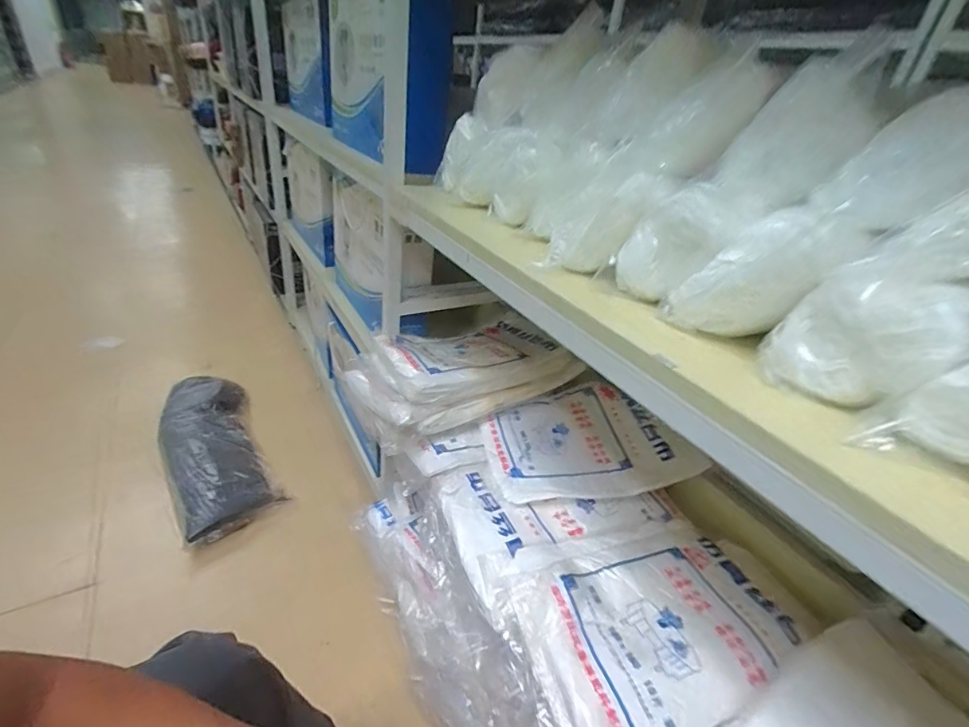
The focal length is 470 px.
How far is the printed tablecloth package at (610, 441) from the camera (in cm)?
74.6
